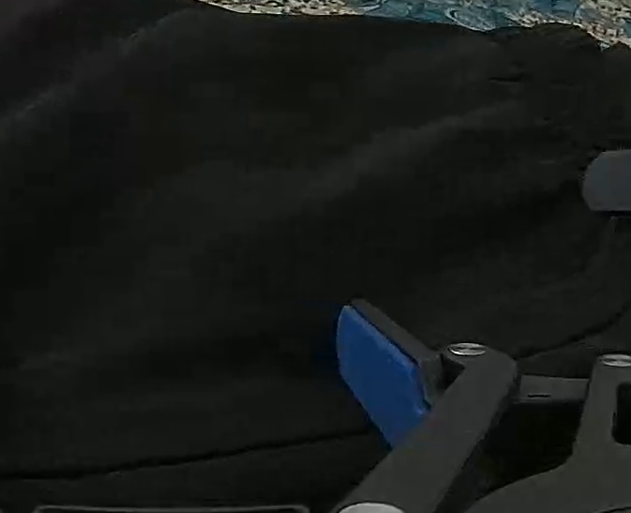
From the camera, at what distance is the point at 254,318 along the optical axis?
0.173 meters

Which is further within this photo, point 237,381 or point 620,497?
point 237,381

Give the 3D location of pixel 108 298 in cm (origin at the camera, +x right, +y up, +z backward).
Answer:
(-5.1, -1.1, -16.8)

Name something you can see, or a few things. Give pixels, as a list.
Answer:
- black pants [222, 168]

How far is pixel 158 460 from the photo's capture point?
0.140 m

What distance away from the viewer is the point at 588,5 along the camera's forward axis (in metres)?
0.559

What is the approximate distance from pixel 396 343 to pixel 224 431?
0.159 feet

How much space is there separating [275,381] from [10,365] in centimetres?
6.1

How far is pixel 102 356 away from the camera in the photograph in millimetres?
156

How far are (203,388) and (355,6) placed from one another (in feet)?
1.063

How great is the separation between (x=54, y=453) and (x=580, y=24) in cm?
49.5

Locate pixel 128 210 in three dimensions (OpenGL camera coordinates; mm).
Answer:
(-51, 12, -189)

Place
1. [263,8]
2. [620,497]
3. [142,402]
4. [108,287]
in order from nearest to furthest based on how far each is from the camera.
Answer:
[620,497] < [142,402] < [108,287] < [263,8]

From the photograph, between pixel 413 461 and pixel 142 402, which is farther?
pixel 142 402

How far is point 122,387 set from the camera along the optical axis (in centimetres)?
15.1

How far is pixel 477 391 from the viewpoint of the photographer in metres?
0.095

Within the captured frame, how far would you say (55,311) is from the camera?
0.531ft

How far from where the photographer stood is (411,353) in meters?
0.115
